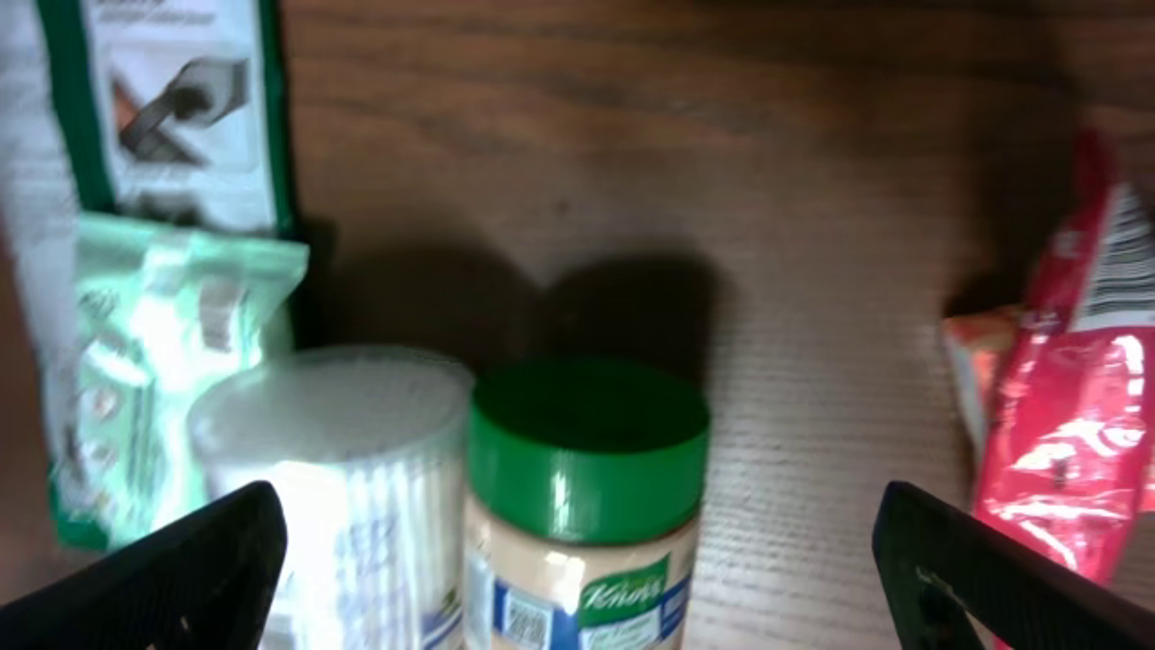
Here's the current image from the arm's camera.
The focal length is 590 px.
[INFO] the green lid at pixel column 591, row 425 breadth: 0.058 m
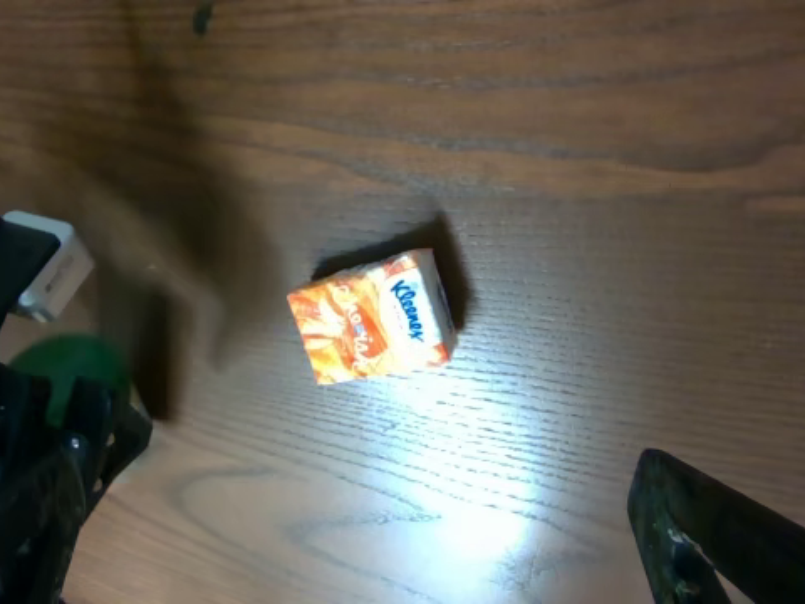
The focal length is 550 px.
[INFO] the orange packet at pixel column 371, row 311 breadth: 0.051 m
